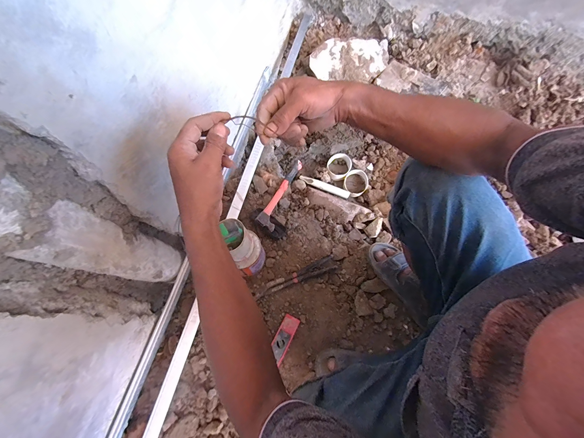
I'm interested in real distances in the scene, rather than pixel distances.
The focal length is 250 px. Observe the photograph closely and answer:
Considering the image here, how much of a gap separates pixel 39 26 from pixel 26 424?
43.7 cm

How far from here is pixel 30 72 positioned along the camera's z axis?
0.716ft

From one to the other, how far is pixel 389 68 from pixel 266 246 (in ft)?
2.615

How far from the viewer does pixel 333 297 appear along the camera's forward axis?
0.656 meters

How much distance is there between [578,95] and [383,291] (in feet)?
3.477

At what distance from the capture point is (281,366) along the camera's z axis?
0.597 meters

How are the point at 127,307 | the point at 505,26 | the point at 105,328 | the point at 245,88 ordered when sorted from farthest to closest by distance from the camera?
the point at 505,26 > the point at 245,88 > the point at 127,307 > the point at 105,328

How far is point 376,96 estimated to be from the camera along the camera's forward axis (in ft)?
1.051

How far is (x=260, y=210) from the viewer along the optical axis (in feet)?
2.273

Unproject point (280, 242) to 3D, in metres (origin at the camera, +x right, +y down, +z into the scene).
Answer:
(-0.032, 0.066, 0.687)

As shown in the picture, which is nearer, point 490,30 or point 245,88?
point 245,88

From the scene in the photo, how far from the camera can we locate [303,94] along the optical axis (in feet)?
0.954

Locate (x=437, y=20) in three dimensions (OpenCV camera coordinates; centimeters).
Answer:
(49.7, -67.9, 84.9)

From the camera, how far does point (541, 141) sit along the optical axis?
0.256 meters

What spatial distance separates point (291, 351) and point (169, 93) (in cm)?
59.9

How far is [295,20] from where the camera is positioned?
0.947m

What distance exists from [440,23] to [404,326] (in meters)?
0.998

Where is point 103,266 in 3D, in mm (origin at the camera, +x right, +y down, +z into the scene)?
(-288, 73, 380)

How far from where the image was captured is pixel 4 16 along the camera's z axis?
0.194m

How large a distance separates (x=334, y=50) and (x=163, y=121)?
75.5 centimetres

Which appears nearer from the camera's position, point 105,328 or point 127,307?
point 105,328

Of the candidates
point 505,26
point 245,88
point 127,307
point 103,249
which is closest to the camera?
point 103,249

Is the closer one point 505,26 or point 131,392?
point 131,392
